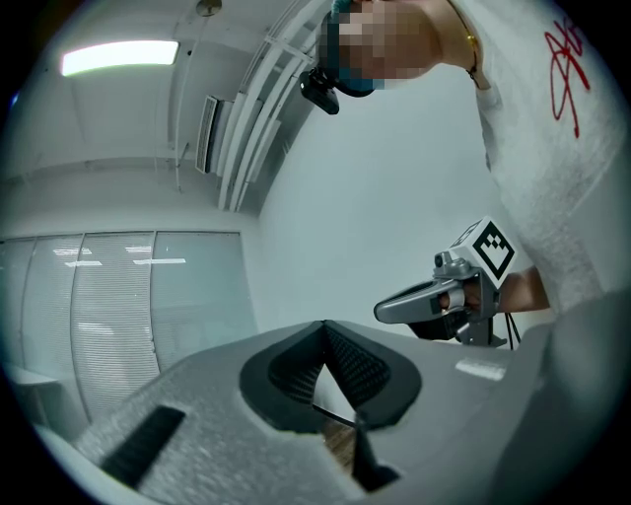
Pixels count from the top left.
> quick check: point column 240, row 243 or point column 258, row 200 closer to cam?
It looks like point column 240, row 243 is nearer.
> quick check: point column 193, row 233 or point column 386, row 150 closer to cam?
It looks like point column 386, row 150 is nearer.
> quick check: point column 228, row 202 or point column 288, row 315 closer to cam?
It looks like point column 288, row 315 is nearer.
> Tell me the distance between the camera and point column 294, row 223. Answer in feet.
4.6 ft, roughly.
> If I drew a straight line from point column 193, row 233 to point column 228, row 202, how long would it be? Answer in feet.
approx 2.4 ft
> how far is point column 258, row 200 from point column 294, row 223 in real life
Answer in feet.
Roughly 4.8 ft in a straight line.
